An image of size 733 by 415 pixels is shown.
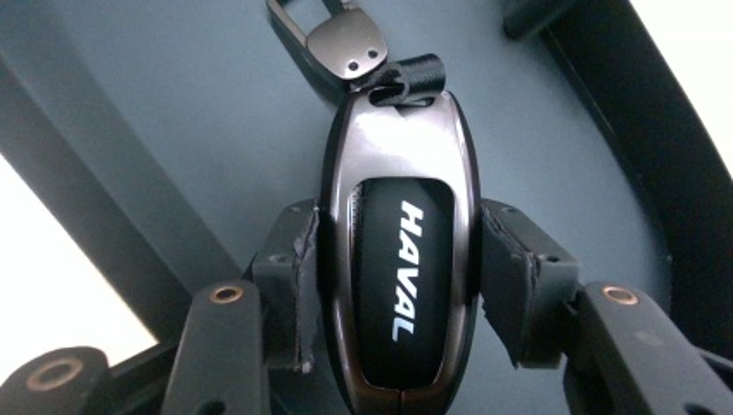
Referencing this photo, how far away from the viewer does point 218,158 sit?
0.393 ft

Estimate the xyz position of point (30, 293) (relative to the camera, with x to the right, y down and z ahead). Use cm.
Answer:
(-10.3, 2.6, 11.4)

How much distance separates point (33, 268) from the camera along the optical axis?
0.114 meters

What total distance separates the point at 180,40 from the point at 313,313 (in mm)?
95

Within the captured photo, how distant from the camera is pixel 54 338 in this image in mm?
116

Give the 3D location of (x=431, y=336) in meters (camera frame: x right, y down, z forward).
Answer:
(0.015, 0.030, 0.088)

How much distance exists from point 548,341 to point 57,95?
0.148m

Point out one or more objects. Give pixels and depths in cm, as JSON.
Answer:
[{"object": "key fob", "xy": [401, 260], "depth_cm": 8.7}]

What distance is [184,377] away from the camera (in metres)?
0.050

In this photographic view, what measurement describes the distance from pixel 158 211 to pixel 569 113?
0.472 feet

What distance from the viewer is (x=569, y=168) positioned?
5.31 inches

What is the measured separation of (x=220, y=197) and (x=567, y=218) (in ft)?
0.397

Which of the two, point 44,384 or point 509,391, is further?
point 509,391

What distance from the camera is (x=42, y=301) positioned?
11.5 cm

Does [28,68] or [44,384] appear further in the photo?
[28,68]

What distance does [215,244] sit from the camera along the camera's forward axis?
121 mm

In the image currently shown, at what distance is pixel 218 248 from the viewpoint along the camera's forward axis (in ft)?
0.397
